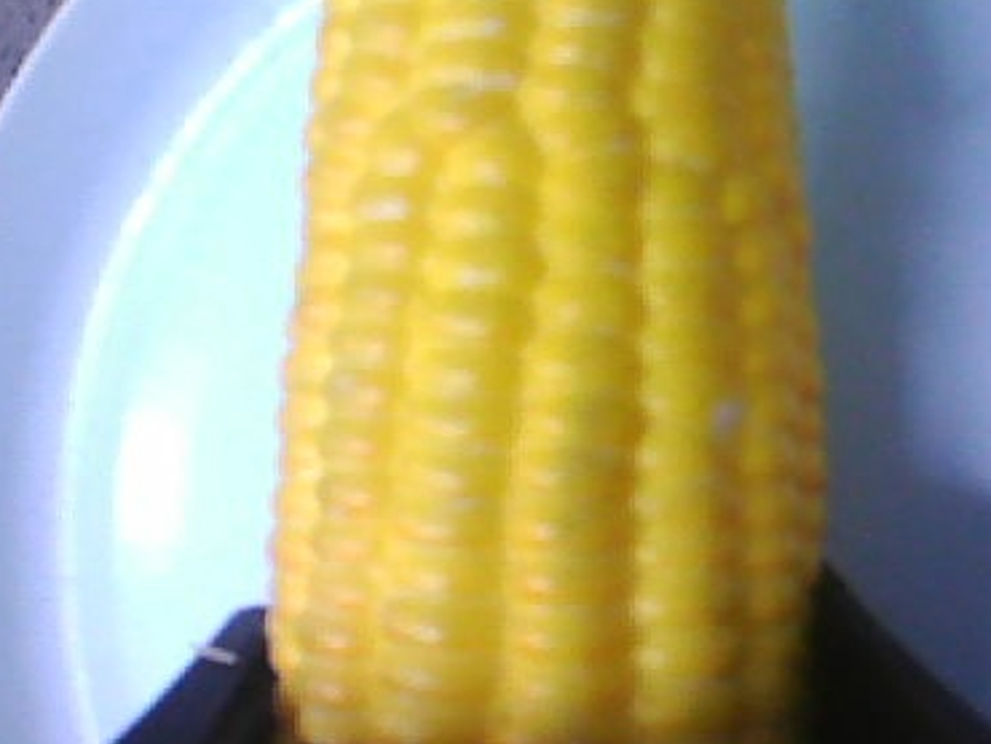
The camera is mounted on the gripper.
Q1. Please estimate the fingertips' distance from the corn seen at (555, 483). Give it in mm. Format: JSON
A1. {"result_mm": 30}

